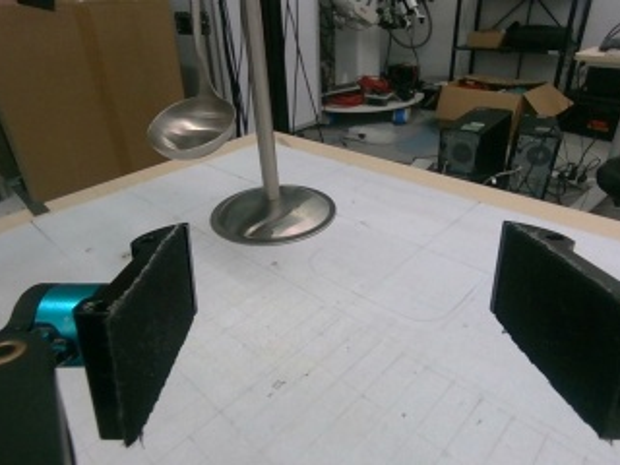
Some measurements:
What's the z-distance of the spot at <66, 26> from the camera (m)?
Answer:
1.562m.
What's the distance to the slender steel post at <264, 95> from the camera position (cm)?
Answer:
42.9cm.
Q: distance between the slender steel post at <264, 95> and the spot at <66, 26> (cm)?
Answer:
157.0cm.
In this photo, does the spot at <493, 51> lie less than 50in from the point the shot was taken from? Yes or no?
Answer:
No.
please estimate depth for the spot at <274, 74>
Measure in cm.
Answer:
146.5cm.
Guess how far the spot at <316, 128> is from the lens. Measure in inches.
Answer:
116.5in.
